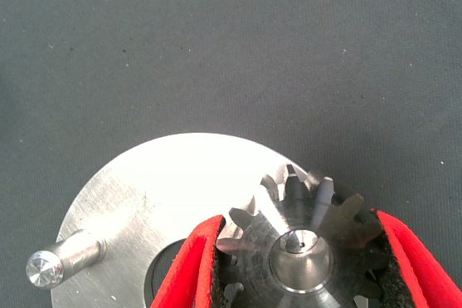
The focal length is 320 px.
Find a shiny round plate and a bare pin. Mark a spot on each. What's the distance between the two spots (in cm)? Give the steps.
Shiny round plate: at (157, 186), depth ≈ 13.0 cm
Bare pin: at (61, 259), depth ≈ 11.3 cm
Difference across the image ≈ 3.7 cm
Depth difference = 13.0 - 11.3 = 1.7 cm
Distance = √(difference across the image² + depth difference²) = √(3.7² + 1.7²) = 4.1 cm
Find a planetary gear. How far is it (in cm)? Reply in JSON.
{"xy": [300, 257], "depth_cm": 7.8}
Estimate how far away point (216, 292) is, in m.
0.073
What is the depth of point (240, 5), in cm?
13.0
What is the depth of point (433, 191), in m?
0.128
